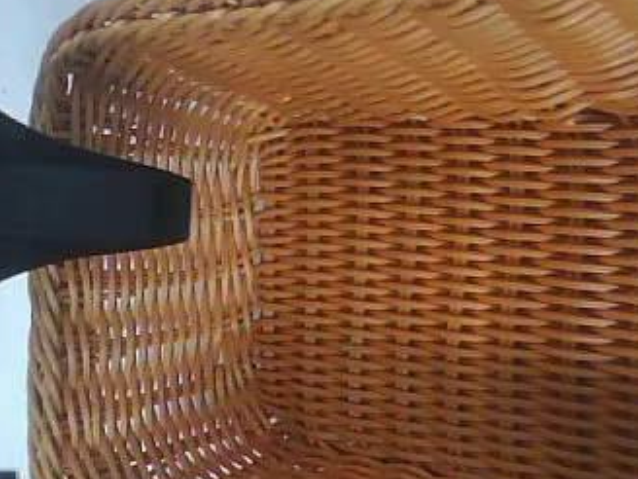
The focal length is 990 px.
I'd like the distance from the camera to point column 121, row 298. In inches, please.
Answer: 14.2 inches
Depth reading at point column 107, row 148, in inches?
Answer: 13.7 inches
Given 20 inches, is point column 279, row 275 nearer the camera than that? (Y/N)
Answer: Y
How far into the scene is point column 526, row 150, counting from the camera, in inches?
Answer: 12.0 inches
